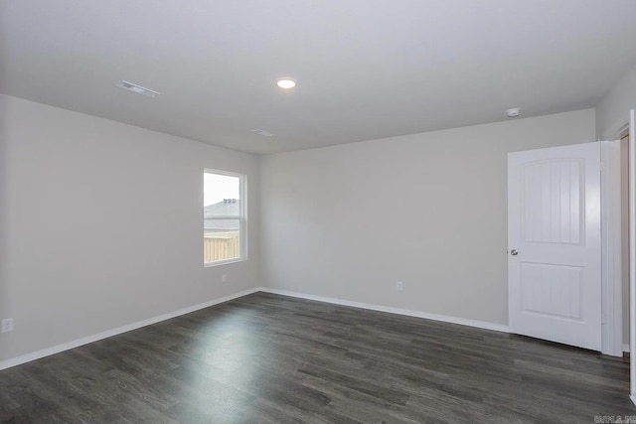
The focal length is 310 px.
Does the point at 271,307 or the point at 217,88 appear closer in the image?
the point at 217,88

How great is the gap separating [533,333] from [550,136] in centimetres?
222

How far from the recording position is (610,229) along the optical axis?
2957 mm

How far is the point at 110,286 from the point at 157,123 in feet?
6.57

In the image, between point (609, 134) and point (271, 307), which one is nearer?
point (609, 134)

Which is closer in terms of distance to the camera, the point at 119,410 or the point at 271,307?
the point at 119,410

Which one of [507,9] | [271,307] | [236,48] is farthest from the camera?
[271,307]

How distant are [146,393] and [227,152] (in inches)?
142

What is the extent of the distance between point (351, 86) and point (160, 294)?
11.7ft

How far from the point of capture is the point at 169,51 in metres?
2.06

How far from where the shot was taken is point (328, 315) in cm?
426

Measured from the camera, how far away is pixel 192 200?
4.52 metres

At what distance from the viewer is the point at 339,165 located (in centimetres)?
488

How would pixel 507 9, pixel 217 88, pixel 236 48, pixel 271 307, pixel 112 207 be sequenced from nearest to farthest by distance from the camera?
1. pixel 507 9
2. pixel 236 48
3. pixel 217 88
4. pixel 112 207
5. pixel 271 307

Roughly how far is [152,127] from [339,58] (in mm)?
2815

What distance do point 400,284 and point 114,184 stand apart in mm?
3901

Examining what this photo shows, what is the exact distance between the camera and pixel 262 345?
10.7 ft

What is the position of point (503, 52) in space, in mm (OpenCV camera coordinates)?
(1278, -1103, 2104)

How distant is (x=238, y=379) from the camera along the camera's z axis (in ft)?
8.43

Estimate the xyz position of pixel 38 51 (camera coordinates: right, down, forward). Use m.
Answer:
(-1.88, -1.08, 2.05)

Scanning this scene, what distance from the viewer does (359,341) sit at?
3361mm

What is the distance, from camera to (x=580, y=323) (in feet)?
10.2

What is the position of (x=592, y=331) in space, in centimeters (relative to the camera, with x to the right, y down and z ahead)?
(273, 119, 304)
